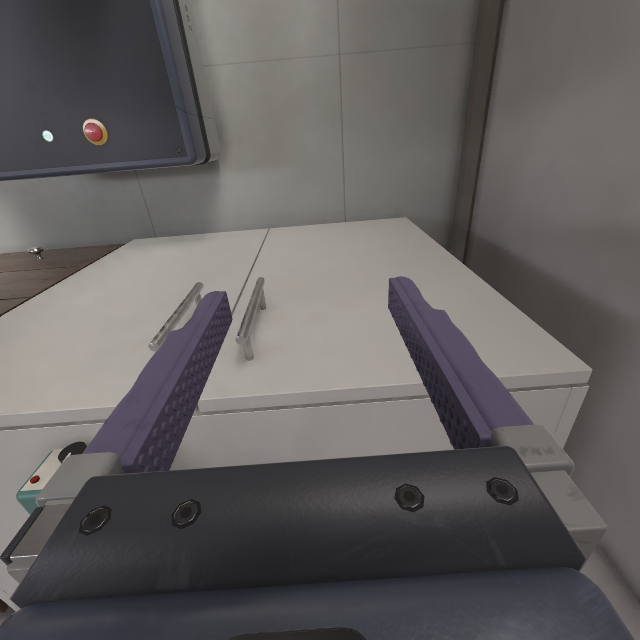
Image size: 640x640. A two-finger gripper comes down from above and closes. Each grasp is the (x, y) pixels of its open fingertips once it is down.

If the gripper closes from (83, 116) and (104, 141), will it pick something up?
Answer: No

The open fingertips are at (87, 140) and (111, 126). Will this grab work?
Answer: No

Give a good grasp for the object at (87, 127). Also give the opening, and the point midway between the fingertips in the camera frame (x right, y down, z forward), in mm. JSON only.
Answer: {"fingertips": [[77, 127], [111, 137]], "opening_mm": 66, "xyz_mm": [-461, -385, 672]}

